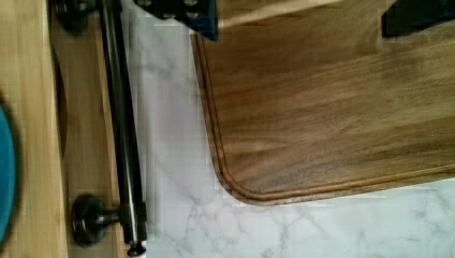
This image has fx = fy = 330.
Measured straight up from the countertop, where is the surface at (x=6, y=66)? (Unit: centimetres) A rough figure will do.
13 cm.

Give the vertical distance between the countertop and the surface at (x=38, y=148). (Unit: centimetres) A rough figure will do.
13 cm.

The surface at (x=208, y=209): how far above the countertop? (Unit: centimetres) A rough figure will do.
0 cm.

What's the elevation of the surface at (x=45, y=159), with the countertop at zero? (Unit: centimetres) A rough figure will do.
13 cm.

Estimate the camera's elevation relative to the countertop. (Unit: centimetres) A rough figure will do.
40 cm.

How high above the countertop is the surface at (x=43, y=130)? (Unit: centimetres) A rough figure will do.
13 cm.

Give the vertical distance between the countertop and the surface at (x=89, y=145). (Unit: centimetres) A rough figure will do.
7 cm.

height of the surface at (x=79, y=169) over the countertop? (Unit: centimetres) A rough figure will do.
9 cm.

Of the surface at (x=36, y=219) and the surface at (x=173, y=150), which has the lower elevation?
The surface at (x=173, y=150).

